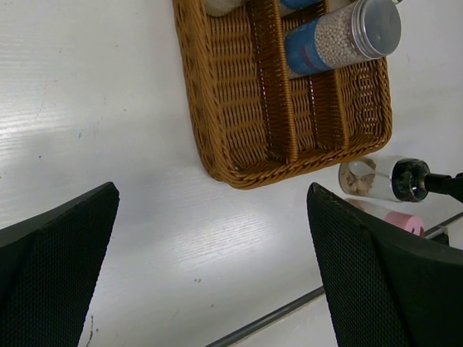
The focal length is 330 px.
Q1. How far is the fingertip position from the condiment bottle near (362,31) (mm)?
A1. 232 mm

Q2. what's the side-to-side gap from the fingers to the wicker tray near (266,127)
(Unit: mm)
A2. Right: 60 mm

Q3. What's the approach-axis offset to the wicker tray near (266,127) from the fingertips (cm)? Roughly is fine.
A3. 21 cm

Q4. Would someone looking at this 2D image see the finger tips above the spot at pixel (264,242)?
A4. Yes

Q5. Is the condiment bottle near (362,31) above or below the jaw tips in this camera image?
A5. Above

